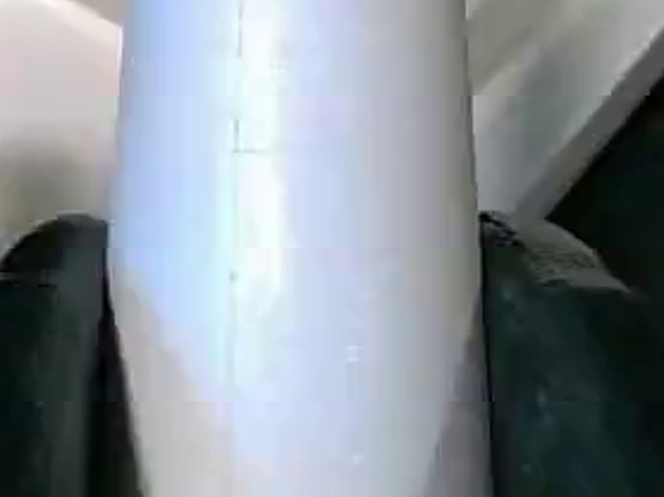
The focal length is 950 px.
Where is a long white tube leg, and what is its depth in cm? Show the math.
Position in the image: (292, 256)
Edges: (117, 183), (470, 164)
Span in the image = √((470 - 117)² + (183 - 164)²) = 354 px
Actual span ≈ 3.7 cm
Distance from the camera = focal length × actual span / span in the image = 950 × 3.7 / 354 = 9.9 cm
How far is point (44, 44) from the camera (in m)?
0.360
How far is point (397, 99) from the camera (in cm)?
9.6
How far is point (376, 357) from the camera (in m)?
0.088
